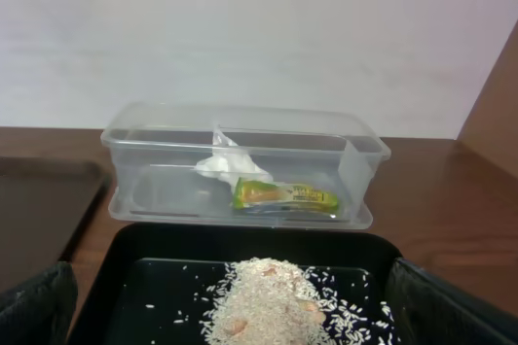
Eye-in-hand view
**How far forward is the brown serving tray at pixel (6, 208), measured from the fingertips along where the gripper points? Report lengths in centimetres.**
25.6 centimetres

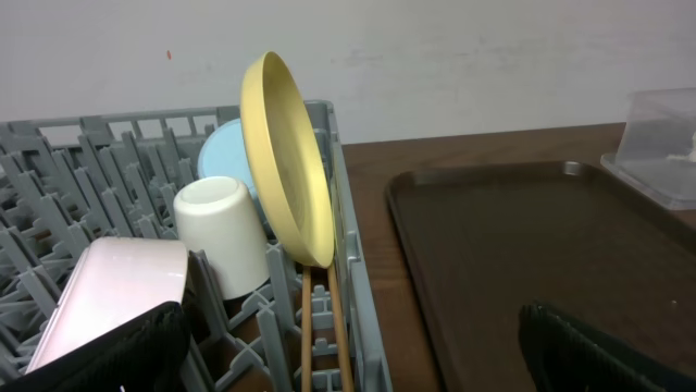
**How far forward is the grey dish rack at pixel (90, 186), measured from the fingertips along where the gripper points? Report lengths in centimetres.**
26.7 centimetres

